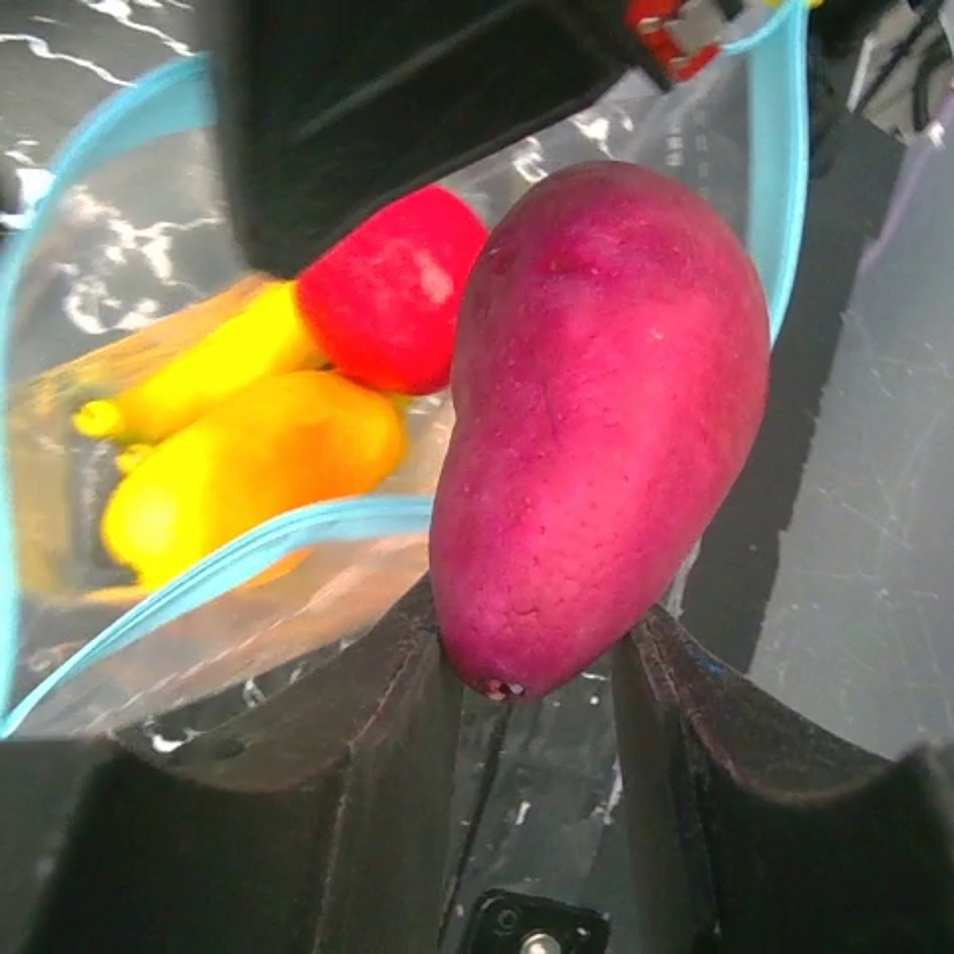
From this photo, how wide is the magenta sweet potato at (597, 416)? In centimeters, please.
4.2 cm.
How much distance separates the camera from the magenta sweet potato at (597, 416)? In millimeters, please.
110 mm.
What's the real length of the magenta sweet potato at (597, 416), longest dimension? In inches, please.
2.9 in.
